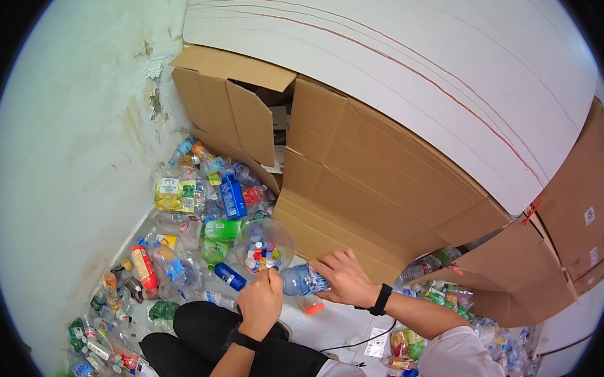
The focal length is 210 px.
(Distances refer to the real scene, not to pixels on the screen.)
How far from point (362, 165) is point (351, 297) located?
1.165ft

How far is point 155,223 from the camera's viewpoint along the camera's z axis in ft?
2.857

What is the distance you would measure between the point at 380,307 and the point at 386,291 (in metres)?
0.034

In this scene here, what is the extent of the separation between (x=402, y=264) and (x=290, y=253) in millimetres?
522

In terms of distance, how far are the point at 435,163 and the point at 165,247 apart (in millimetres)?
978

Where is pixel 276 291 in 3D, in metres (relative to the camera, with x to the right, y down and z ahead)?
(-0.047, 0.184, 0.338)

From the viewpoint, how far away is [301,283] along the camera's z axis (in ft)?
1.262

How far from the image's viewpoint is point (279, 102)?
2.439 feet

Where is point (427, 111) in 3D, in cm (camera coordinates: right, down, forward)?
(25.4, -15.9, 34.8)

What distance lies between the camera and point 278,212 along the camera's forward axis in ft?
3.025

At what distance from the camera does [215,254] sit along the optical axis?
78.4 centimetres

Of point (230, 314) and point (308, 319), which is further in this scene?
point (308, 319)

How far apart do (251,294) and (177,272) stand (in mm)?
507

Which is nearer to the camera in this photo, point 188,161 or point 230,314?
point 230,314

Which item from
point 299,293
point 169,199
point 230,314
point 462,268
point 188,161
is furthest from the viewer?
point 188,161

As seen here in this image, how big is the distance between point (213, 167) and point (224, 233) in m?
0.280

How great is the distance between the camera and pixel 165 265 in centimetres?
68.2

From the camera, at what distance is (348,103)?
43.6 cm

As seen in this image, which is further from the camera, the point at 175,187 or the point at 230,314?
the point at 175,187

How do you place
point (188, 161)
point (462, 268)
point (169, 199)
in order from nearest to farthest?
point (462, 268)
point (169, 199)
point (188, 161)

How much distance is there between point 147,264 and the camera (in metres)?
0.666

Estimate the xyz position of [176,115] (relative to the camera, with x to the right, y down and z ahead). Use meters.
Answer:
(-0.527, -0.309, 0.726)

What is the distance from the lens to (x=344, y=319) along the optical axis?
0.797m
